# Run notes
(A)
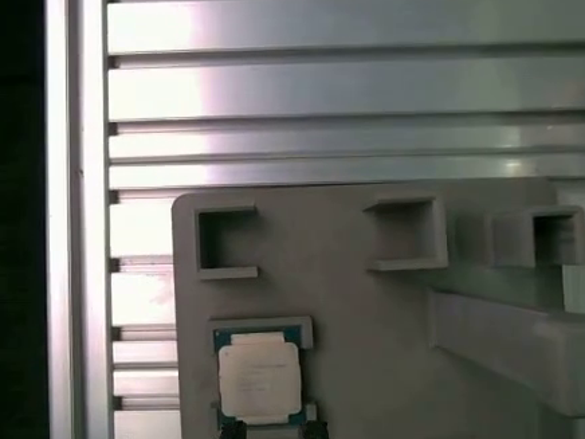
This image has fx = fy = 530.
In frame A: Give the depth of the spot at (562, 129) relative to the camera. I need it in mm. 322
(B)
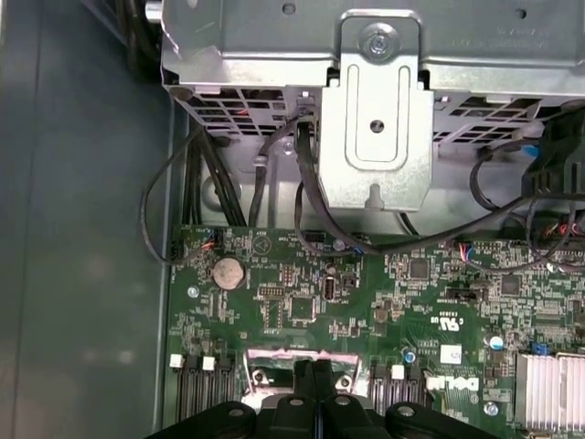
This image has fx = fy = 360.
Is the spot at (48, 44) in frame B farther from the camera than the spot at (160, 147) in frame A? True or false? False.
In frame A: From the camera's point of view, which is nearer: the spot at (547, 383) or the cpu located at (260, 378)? spot at (547, 383)
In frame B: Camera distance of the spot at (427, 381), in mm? 215
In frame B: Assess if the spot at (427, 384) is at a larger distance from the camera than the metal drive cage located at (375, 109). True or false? True.
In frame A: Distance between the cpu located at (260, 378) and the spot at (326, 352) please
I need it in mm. 42
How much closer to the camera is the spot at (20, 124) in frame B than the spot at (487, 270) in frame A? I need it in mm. 191
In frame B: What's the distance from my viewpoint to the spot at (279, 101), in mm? 182
